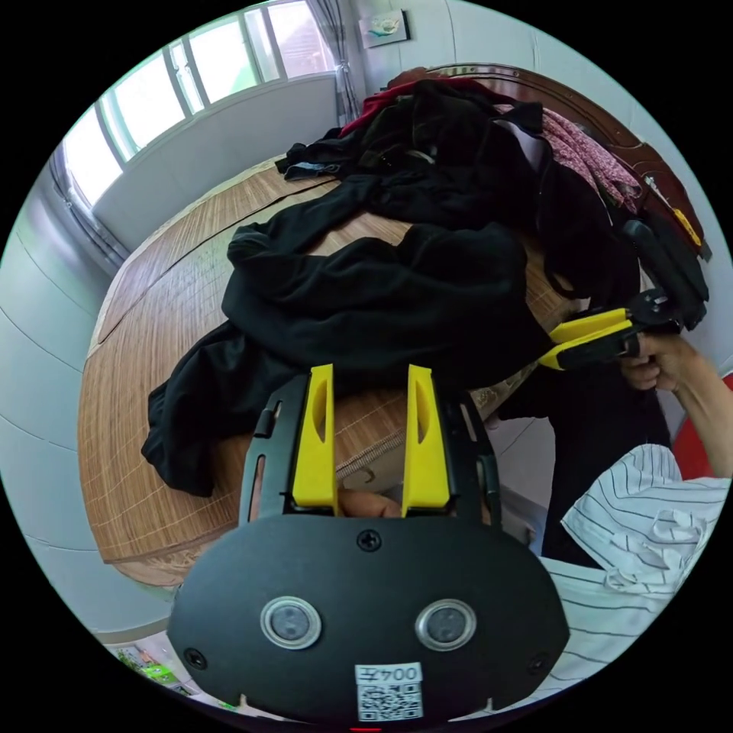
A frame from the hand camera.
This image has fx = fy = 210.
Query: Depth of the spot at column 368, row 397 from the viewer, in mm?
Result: 304
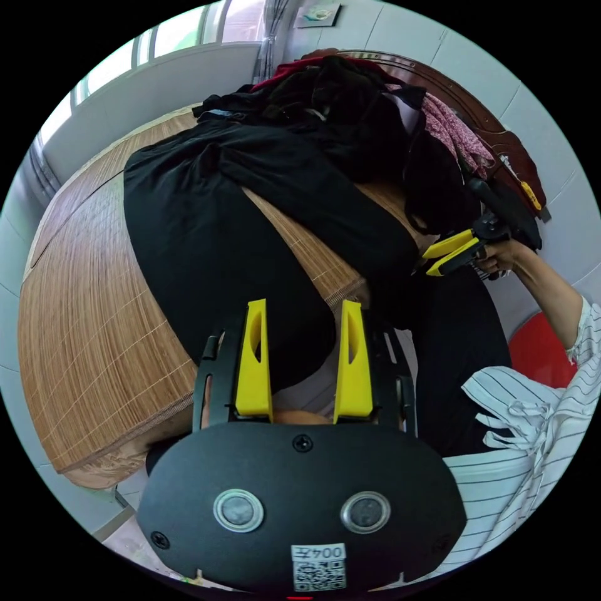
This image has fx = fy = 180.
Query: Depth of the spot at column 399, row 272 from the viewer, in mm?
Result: 357
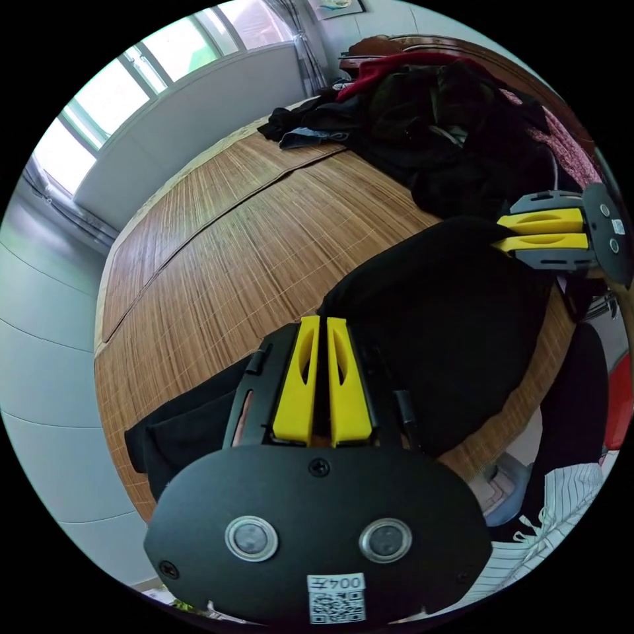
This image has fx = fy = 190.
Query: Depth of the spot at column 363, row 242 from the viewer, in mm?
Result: 362
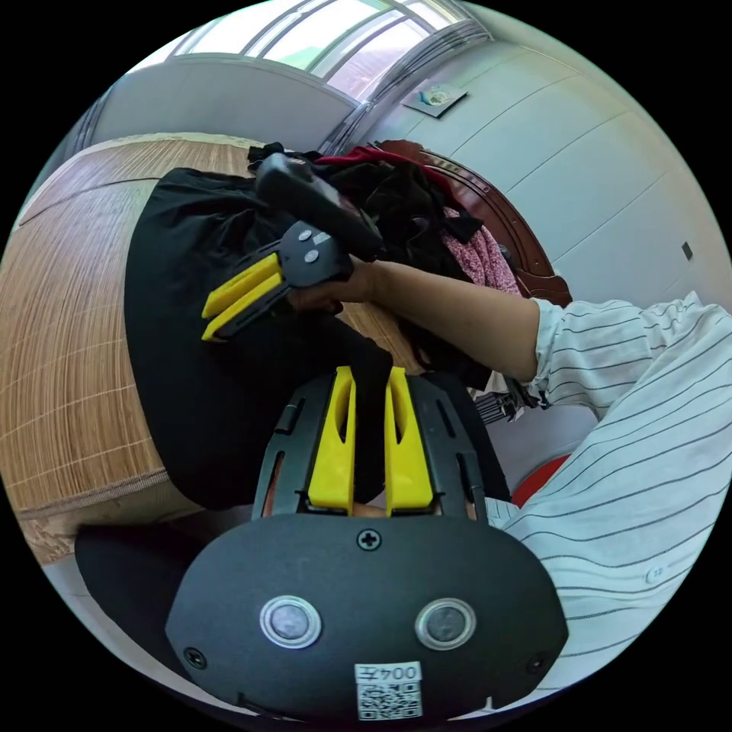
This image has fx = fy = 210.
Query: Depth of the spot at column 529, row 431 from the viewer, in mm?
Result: 1521
